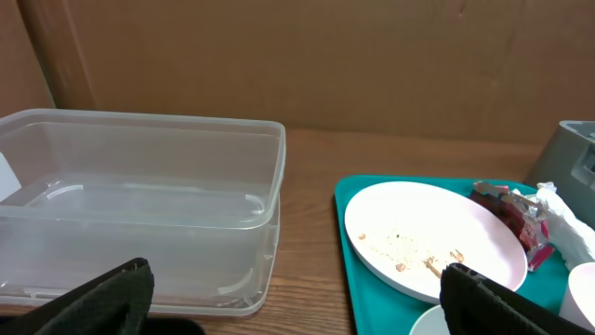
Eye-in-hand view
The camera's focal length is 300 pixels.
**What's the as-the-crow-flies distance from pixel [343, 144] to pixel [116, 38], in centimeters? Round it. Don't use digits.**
forty-five centimetres

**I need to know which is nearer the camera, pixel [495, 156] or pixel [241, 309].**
pixel [241, 309]

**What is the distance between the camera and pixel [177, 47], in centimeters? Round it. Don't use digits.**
fifty-four centimetres

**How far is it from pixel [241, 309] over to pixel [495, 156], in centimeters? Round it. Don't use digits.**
fifty-two centimetres

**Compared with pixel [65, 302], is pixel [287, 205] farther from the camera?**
yep

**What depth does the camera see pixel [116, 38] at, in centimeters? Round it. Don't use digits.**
fifty-four centimetres

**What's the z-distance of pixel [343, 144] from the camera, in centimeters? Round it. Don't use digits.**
fifty-six centimetres

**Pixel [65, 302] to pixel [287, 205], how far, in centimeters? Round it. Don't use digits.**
thirty-three centimetres

